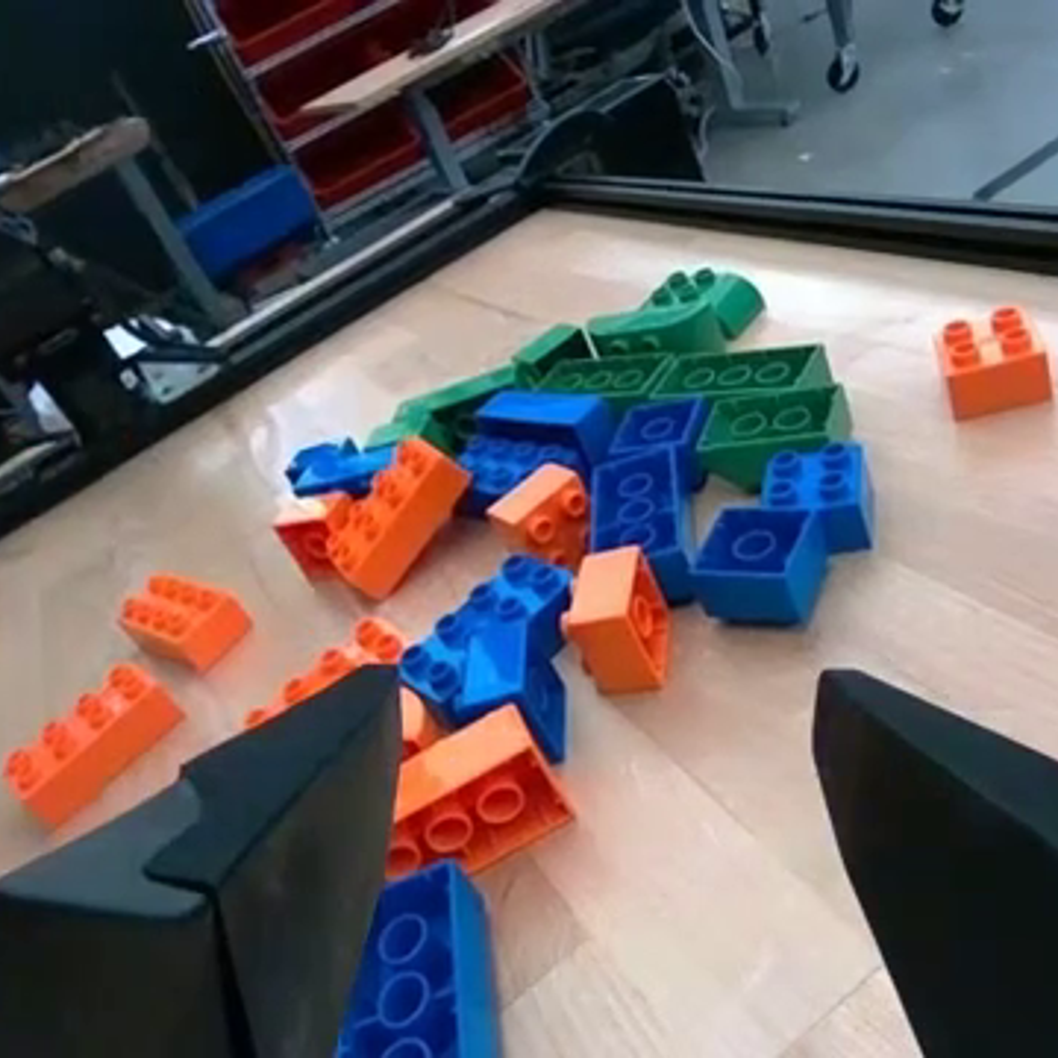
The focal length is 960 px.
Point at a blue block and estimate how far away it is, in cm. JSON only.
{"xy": [765, 548], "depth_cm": 29.4}
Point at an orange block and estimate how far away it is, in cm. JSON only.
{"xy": [60, 774], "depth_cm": 36.2}
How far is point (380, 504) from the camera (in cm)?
39.5
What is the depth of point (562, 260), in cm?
63.7
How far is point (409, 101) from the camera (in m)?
3.138
